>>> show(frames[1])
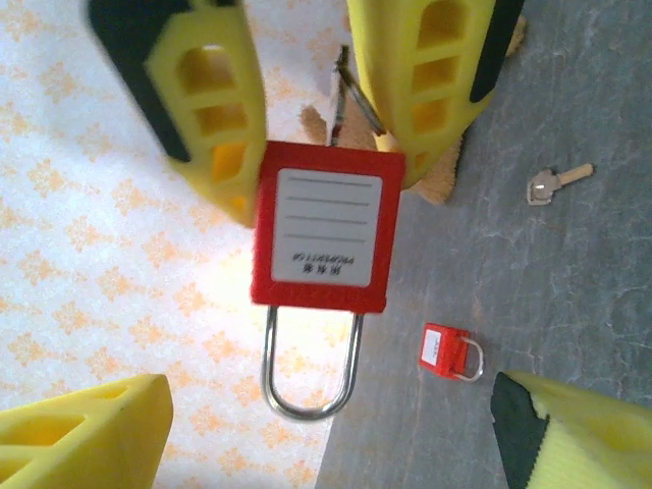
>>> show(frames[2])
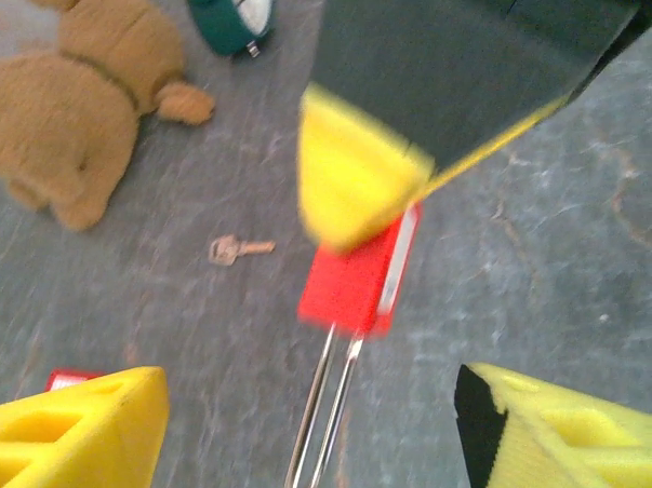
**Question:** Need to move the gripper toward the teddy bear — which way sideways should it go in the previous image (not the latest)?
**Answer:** Right.

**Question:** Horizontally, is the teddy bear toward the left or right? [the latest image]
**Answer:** Left.

